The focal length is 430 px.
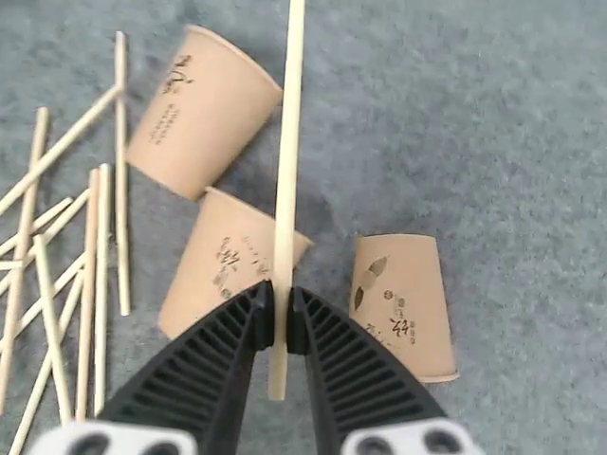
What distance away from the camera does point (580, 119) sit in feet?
1.137

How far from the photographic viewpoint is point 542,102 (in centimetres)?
34.2

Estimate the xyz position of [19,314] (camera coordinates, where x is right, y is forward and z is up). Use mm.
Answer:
(-178, 275, -58)

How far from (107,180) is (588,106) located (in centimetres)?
37.0

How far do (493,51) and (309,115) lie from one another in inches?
6.15

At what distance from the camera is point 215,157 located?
0.257m

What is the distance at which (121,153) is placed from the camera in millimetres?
287

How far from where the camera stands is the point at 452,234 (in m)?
0.323

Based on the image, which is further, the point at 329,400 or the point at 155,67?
the point at 155,67

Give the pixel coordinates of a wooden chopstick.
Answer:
(287, 171)

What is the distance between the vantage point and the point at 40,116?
0.950 feet

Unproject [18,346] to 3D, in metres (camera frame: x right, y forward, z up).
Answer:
(-0.179, 0.275, -0.079)

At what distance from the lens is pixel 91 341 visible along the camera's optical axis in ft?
0.922

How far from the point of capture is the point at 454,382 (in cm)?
31.7

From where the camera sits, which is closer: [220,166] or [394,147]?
[220,166]

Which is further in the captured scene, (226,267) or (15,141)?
(15,141)

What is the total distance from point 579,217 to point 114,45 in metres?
0.369

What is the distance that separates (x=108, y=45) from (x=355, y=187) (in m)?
0.198
